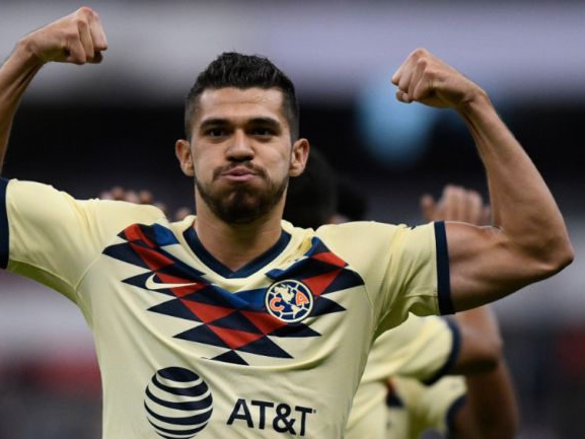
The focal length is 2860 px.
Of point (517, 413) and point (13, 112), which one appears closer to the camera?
point (13, 112)

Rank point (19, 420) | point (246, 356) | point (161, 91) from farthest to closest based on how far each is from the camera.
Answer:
point (161, 91), point (19, 420), point (246, 356)

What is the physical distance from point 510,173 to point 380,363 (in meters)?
3.32

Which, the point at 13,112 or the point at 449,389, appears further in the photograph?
the point at 449,389

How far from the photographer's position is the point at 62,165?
39.2m

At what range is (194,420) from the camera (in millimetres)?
8036

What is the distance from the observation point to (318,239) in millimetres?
8588

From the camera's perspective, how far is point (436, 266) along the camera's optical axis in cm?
832

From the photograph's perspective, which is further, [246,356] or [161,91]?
[161,91]

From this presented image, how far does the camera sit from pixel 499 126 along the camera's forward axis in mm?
8306

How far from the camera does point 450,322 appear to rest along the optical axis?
11955 mm

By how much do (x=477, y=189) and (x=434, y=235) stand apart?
29312mm

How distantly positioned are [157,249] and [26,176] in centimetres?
3068

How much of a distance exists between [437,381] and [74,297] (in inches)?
164

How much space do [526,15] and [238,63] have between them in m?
27.0

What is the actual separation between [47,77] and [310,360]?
92.1 feet

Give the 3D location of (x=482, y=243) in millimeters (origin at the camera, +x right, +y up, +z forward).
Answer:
(549, -71, 8305)

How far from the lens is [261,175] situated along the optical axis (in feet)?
27.0

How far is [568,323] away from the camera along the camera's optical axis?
30.9m

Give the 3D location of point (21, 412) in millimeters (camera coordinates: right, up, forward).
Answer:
(-2718, -1934, 28716)

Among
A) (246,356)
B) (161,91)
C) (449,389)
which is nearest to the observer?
(246,356)

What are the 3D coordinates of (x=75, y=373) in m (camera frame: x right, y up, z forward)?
(-2.28, -1.62, 30.02)

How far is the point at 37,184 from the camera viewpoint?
850 cm
